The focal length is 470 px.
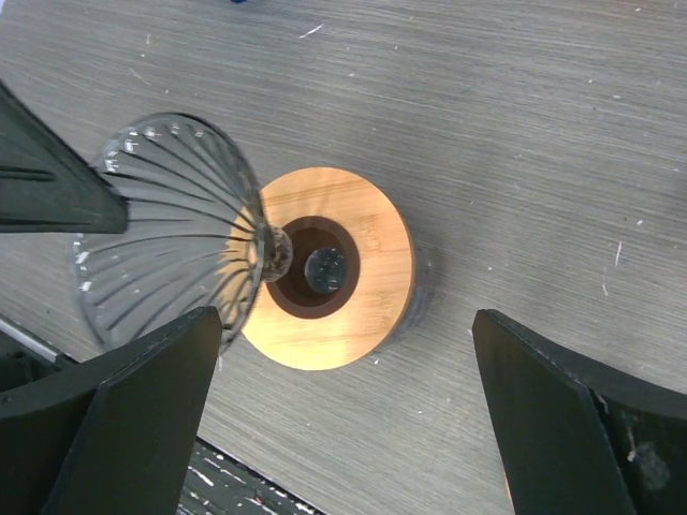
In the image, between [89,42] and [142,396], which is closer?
[142,396]

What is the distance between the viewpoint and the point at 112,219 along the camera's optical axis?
21.3 cm

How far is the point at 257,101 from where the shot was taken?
428 mm

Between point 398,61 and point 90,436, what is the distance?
0.372 metres

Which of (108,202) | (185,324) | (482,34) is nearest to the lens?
(185,324)

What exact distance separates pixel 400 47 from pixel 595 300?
0.249 meters

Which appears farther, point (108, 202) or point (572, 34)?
point (572, 34)

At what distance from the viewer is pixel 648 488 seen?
62mm

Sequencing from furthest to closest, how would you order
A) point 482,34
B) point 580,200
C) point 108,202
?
point 482,34 > point 580,200 > point 108,202

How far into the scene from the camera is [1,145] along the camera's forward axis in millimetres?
187

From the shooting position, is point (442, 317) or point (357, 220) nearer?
point (357, 220)

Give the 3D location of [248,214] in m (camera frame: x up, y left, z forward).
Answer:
(0.017, 0.037, 0.181)

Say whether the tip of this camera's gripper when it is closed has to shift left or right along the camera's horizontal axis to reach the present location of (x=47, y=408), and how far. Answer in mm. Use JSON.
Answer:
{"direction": "left", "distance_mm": 45}

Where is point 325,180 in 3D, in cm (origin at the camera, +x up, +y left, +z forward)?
(4.5, 1.0, 27.6)

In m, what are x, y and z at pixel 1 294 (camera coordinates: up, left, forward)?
(-0.041, 0.382, 0.521)

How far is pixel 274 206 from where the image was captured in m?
0.287

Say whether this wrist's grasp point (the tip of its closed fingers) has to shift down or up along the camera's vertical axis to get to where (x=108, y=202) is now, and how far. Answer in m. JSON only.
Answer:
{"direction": "up", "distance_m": 0.045}

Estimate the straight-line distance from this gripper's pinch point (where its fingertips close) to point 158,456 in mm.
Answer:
66

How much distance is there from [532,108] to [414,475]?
0.288m

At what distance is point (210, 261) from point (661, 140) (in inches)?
12.08

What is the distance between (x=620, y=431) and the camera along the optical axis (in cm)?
6.8

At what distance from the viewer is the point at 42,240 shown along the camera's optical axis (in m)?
0.507

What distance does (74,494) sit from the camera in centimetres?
7.5

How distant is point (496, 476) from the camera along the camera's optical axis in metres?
0.323

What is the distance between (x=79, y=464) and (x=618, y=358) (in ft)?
1.067

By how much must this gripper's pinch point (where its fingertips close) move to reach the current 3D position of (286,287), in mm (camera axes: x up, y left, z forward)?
(2, 35, 135)

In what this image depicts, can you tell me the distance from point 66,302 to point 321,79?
1.135 feet
